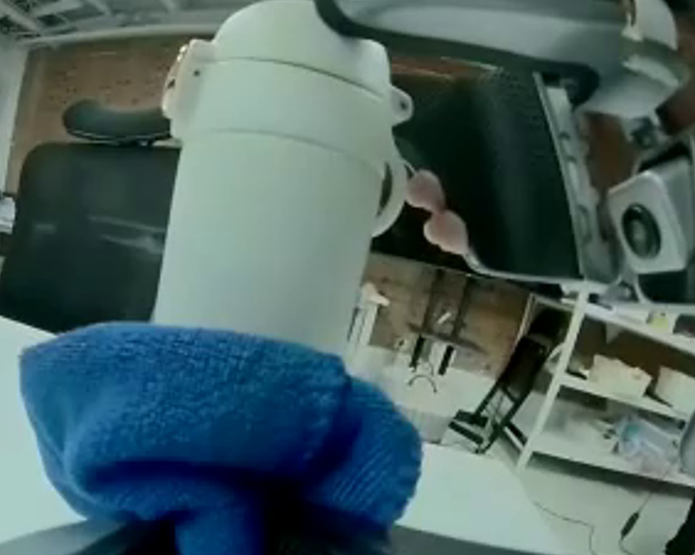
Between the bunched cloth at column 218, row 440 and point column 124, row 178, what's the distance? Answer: About 80.7 cm
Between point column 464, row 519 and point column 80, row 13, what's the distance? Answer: About 397.8 cm
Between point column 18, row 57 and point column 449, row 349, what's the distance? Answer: About 432.6 cm
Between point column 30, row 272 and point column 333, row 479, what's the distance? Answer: About 87.1 cm
